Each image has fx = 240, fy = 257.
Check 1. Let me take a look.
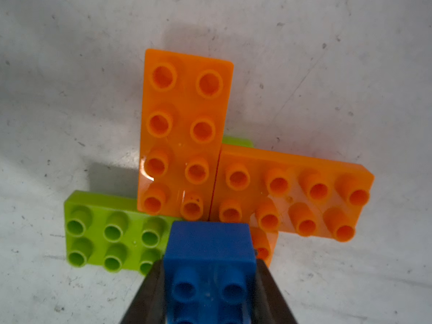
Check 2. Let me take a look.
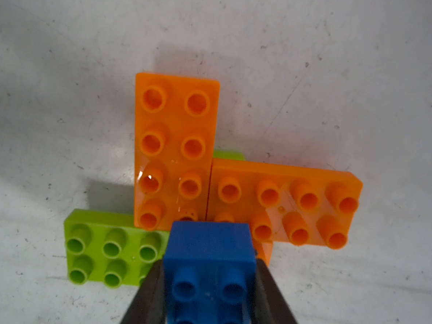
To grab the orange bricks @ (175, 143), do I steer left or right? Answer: left
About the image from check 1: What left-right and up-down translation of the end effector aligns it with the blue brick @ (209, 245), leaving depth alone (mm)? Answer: 2 left and 17 up
